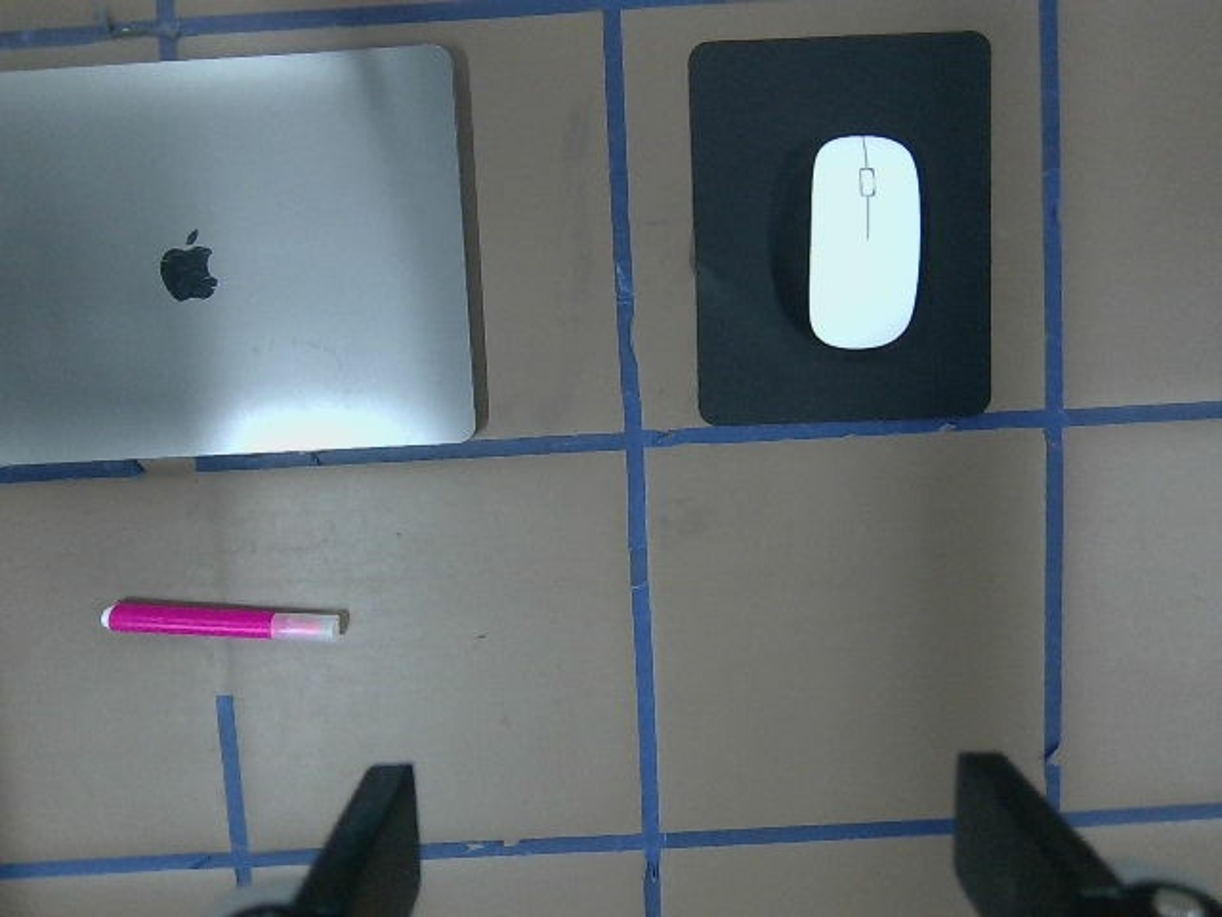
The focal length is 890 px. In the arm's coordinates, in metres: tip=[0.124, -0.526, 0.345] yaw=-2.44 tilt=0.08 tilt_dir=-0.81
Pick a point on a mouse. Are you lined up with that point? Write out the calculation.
Mouse: pixel (863, 176)
Going straight down, the gripper lands at: (641, 536)
Error right in the image ≈ 0.121 m
Error up in the image ≈ 0.193 m
Image right, in the arm's axes = (cos(yaw), sin(yaw)) = (cos(-2.44), sin(-2.44)) = (-0.764, -0.645)
Image up, in the arm's axes = (-sin(yaw), cos(yaw)) = (0.645, -0.764)
Move = error right * image right + error up * image up = 0.121 * (-0.764, -0.645) + 0.193 * (0.645, -0.764) = (0.032, -0.225) m
Target = tip + move = (0.124, -0.526) + (0.032, -0.225) = (0.156, -0.751) m
Distance to move = sqrt(0.032^2 + (-0.225)^2) = 0.227 m
Lined up (within 0.02 m)? 0.227 >= 0.02, so no
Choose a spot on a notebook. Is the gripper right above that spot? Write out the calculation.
Notebook: pixel (235, 258)
Going straight down, the gripper lands at: (641, 536)
Error right in the image ≈ -0.221 m
Error up in the image ≈ 0.162 m
Image right, in the arm's axes = (cos(yaw), sin(yaw)) = (cos(-2.44), sin(-2.44)) = (-0.764, -0.645)
Image up, in the arm's axes = (-sin(yaw), cos(yaw)) = (0.645, -0.764)
Move = error right * image right + error up * image up = -0.221 * (-0.764, -0.645) + 0.162 * (0.645, -0.764) = (0.273, 0.019) m
Target = tip + move = (0.124, -0.526) + (0.273, 0.019) = (0.397, -0.507) m
Distance to move = sqrt(0.273^2 + 0.019^2) = 0.274 m
Lined up (within 0.02 m)? 0.274 >= 0.02, so no
